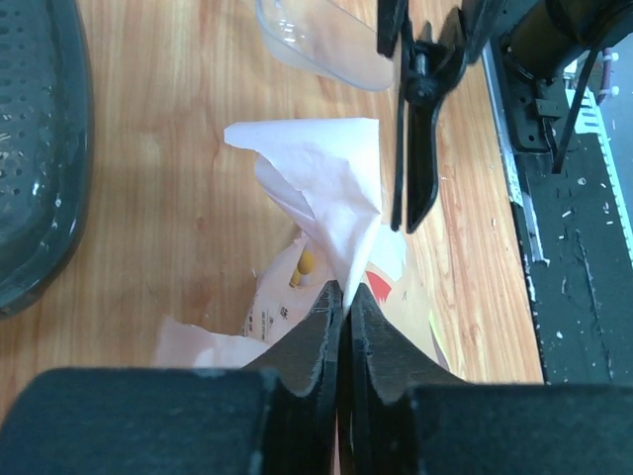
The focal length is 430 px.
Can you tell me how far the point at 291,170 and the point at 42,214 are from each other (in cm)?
15.2

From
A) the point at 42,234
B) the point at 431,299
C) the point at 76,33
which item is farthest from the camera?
the point at 431,299

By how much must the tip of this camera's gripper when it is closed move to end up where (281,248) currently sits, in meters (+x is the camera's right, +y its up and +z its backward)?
(-0.035, 0.011, -0.165)

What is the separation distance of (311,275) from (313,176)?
4.0 cm

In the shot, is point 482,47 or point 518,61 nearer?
point 482,47

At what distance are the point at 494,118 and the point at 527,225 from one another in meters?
0.11

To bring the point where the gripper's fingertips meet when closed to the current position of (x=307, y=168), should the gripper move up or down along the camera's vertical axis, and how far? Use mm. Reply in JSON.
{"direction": "up", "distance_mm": 39}

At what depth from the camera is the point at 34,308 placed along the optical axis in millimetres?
271

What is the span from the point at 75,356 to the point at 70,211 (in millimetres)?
97

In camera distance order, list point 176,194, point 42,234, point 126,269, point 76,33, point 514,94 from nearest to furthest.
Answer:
point 42,234 < point 76,33 < point 126,269 < point 176,194 < point 514,94

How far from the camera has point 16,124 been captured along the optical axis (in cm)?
22.4

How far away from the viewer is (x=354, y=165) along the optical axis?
124 millimetres

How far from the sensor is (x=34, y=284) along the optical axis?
217mm

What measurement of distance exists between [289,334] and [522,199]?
0.34 meters

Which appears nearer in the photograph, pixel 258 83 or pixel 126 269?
pixel 126 269

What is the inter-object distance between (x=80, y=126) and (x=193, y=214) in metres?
0.09

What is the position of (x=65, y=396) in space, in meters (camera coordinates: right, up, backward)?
(-0.019, -0.012, -0.034)

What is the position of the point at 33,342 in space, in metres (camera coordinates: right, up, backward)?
(-0.168, -0.063, -0.266)

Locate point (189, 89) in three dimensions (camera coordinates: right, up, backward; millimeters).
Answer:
(-95, 112, -332)

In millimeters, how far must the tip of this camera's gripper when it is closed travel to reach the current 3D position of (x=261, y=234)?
173

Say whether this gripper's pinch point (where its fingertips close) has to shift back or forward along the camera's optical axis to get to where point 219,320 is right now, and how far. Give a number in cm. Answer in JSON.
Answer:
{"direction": "forward", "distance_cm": 14.2}

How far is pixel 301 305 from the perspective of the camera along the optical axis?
0.16 metres

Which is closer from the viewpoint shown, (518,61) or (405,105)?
(405,105)

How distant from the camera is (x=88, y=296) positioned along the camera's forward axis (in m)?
0.28

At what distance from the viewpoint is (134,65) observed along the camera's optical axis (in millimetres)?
327

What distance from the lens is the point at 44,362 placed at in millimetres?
264

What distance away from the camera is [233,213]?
313mm
